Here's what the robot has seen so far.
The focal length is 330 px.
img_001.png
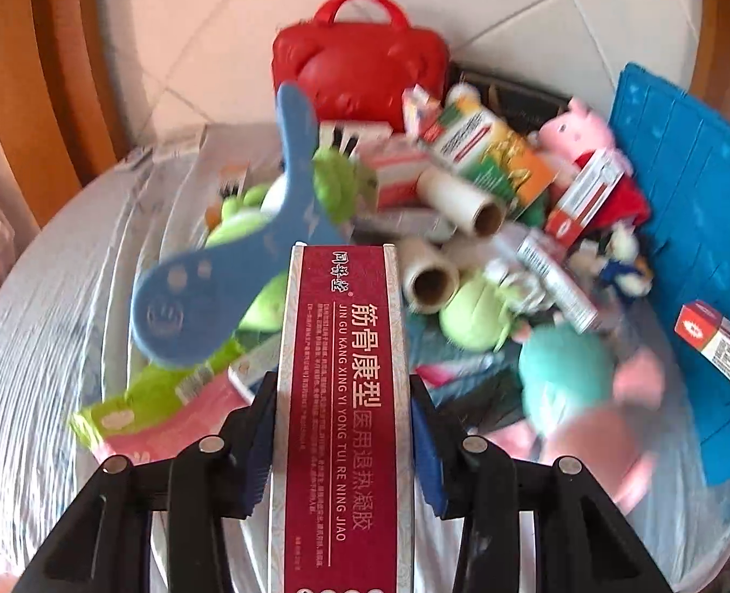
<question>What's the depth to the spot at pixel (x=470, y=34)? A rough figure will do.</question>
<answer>490 millimetres</answer>
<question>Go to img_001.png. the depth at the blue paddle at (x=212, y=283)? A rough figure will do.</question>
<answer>149 millimetres</answer>
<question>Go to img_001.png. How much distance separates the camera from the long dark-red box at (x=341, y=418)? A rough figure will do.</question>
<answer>94 millimetres</answer>
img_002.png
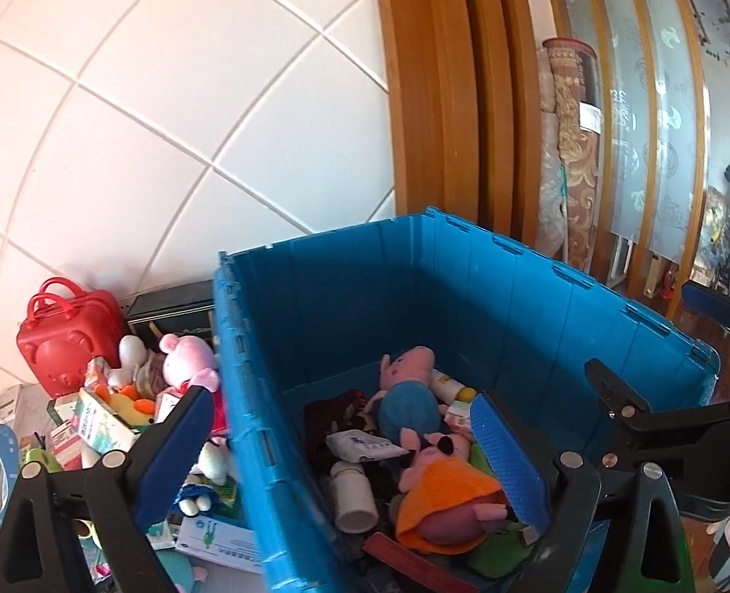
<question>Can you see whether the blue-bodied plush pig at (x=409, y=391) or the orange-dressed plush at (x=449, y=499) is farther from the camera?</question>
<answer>the blue-bodied plush pig</answer>
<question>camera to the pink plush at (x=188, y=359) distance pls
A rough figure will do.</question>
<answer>443 millimetres</answer>
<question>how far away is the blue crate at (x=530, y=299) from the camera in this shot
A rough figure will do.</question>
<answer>419 millimetres</answer>
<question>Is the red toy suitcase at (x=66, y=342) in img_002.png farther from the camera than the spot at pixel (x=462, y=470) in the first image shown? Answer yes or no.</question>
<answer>yes</answer>
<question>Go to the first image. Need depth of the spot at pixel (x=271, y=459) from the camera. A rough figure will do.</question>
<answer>86 millimetres</answer>
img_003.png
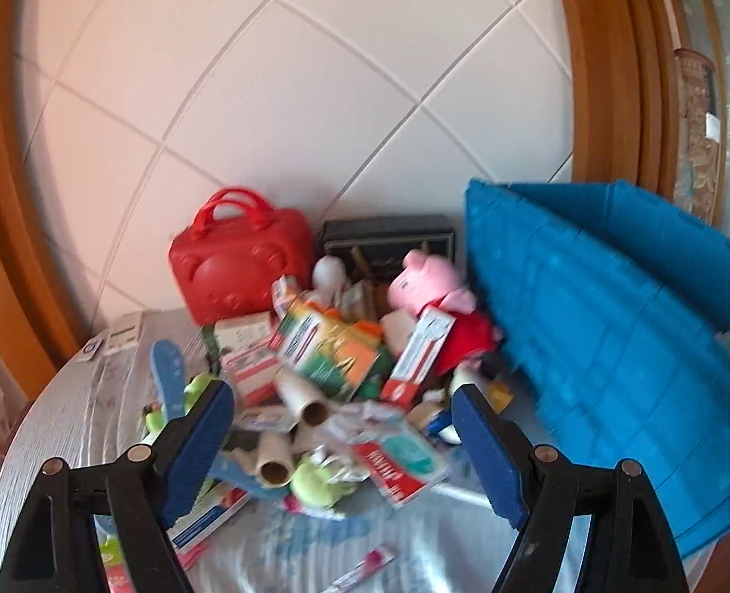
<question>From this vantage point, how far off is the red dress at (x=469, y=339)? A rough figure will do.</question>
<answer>426 millimetres</answer>
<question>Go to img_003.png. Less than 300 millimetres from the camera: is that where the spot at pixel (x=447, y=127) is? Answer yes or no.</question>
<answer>no</answer>
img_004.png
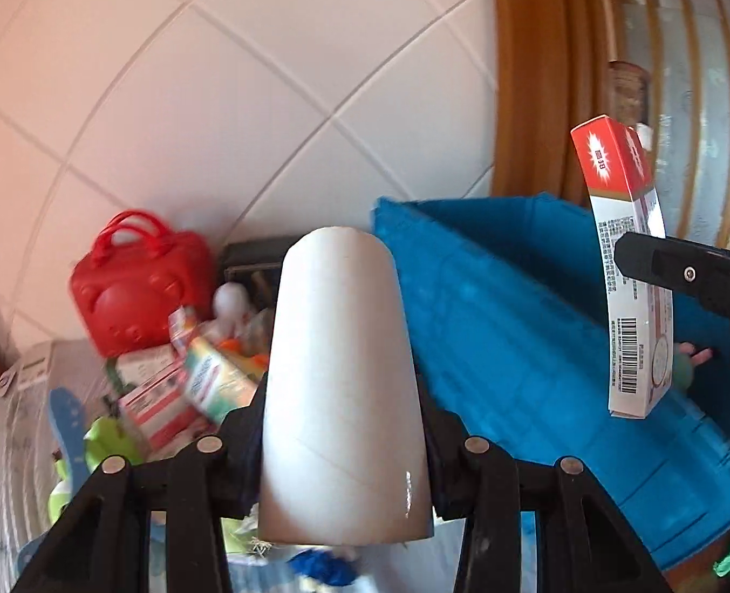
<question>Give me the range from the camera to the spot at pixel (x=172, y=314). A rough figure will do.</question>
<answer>496 millimetres</answer>
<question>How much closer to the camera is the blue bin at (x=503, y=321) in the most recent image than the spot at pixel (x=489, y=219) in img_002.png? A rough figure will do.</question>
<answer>592 millimetres</answer>
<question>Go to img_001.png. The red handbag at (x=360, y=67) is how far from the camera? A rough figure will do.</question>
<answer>419 millimetres</answer>
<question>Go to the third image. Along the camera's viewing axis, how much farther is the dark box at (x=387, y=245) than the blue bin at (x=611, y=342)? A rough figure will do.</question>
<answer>413 millimetres</answer>
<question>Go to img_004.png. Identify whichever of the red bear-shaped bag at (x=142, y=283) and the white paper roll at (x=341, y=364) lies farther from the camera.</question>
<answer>the red bear-shaped bag</answer>
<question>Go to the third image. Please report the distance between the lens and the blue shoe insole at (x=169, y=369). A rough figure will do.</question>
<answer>356 millimetres</answer>
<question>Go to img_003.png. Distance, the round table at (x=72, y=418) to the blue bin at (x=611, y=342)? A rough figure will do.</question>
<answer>860 millimetres</answer>
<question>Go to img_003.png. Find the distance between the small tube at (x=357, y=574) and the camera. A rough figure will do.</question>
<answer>273 millimetres</answer>
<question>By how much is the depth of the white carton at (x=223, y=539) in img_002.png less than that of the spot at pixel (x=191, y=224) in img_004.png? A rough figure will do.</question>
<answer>309 millimetres</answer>
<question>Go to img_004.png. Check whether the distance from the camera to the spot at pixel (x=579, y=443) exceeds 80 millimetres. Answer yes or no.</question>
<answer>yes</answer>
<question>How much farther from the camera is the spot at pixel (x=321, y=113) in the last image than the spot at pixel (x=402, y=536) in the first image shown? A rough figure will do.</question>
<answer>548 millimetres</answer>
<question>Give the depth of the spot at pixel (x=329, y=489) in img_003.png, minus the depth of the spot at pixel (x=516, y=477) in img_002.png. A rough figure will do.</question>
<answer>246 millimetres</answer>
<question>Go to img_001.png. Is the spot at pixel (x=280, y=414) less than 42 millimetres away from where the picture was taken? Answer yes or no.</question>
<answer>no</answer>
